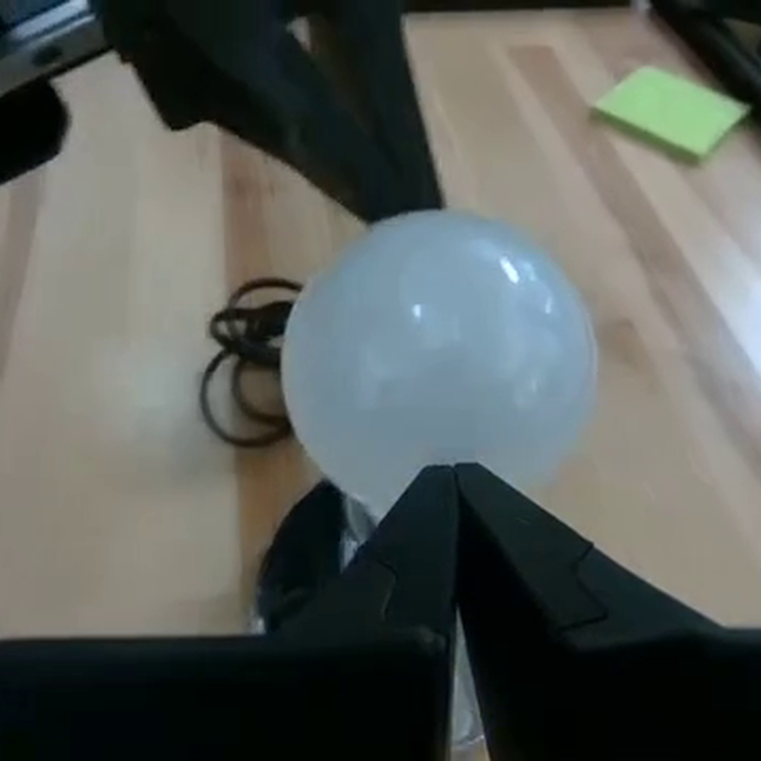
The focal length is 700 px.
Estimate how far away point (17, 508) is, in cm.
24.6
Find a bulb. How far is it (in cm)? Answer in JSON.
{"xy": [438, 351], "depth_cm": 12.9}
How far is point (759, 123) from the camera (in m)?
0.435
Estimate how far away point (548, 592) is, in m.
0.067
